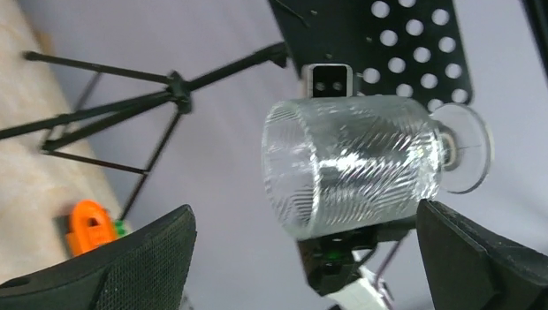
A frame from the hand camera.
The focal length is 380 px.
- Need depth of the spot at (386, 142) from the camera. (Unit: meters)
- About 0.18 m
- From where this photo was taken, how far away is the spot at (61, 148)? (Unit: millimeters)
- About 651 mm
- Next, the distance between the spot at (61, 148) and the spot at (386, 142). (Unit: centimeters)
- About 62 cm
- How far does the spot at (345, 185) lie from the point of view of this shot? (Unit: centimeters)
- About 17 cm
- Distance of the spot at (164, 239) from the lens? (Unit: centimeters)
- About 12 cm
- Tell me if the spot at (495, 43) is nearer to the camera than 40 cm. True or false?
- False
